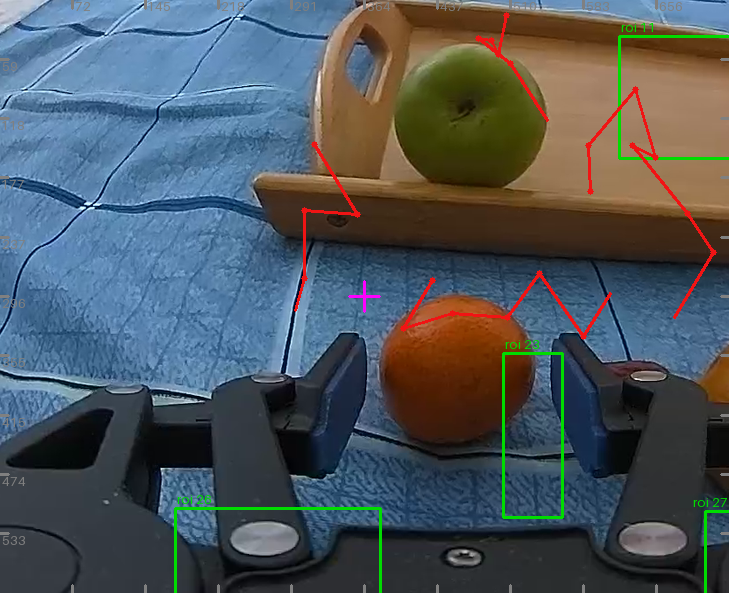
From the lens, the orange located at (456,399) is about 16 cm away.
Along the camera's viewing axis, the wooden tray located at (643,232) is 23 cm out.
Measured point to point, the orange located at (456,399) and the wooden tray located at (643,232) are 12 cm apart.
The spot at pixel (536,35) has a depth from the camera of 42 cm.
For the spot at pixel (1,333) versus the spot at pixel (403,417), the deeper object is the spot at pixel (1,333).
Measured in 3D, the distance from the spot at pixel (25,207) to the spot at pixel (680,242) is 27 cm.
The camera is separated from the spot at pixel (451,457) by 17 cm.
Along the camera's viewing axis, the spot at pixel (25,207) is 27 cm out.
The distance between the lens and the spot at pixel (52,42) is 42 cm.
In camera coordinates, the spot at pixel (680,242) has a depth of 23 cm.
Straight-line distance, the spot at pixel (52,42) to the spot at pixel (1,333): 31 cm.
